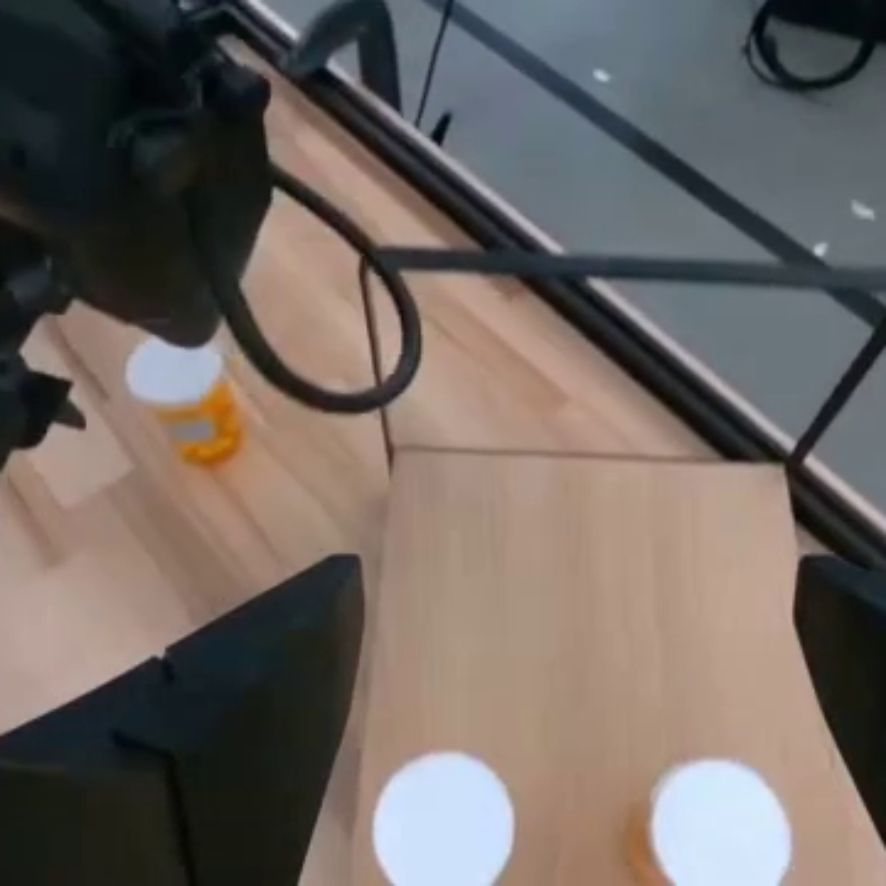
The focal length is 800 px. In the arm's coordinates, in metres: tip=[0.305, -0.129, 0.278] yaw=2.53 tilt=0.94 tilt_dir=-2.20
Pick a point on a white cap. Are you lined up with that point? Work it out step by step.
White cap: at (446, 810)
Where the gripper would land if lowered straight down: (527, 829)
Offset right in the image: about -0.027 m
Offset up in the image: about -0.005 m (measured parallel to the ground, though from here the point appears above the landing spot)
Image right, in the arm's axes = (cos(yaw), sin(yaw)) = (cos(2.53), sin(2.53)) = (-0.819, 0.574)
Image up, in the arm's axes = (-sin(yaw), cos(yaw)) = (-0.574, -0.819)
Move = offset right * image right + offset up * image up = -0.027 * (-0.819, 0.574) + (-0.005) * (-0.574, -0.819) = (0.025, -0.011) m
Goal = tip + move = (0.305, -0.129) + (0.025, -0.011) = (0.330, -0.140) m
Length of the move = sqrt(0.025^2 + (-0.011)^2) = 0.027 m
Lined up (within 0.02 m)? 0.027 >= 0.02, so no
